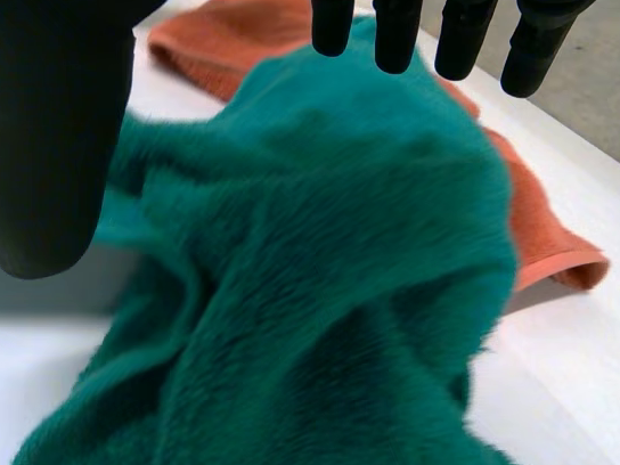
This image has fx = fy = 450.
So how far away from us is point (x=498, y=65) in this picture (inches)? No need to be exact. 31 in
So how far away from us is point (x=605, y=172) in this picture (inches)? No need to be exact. 22 in
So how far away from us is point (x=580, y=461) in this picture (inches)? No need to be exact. 7 in
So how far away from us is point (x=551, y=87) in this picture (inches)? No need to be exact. 28 in
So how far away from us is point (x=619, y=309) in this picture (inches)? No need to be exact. 12 in
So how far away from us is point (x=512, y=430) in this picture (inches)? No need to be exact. 8 in
